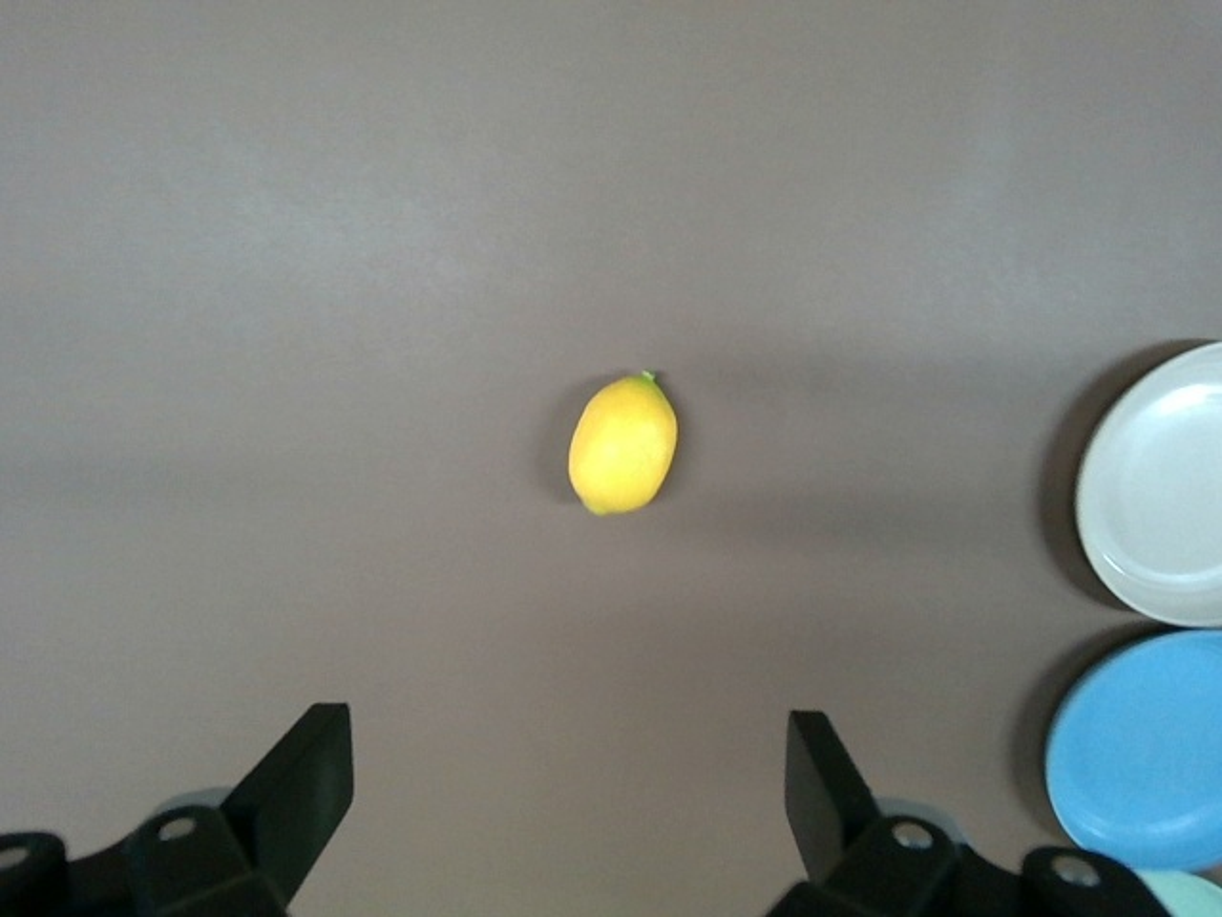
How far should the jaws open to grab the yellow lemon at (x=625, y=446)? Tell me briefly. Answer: It measures about 6.5 cm.
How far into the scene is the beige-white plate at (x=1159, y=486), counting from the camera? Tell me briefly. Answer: Looks like 50.4 cm.
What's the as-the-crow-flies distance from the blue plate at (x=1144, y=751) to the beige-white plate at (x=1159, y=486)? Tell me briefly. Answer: Somewhere around 20.8 cm.
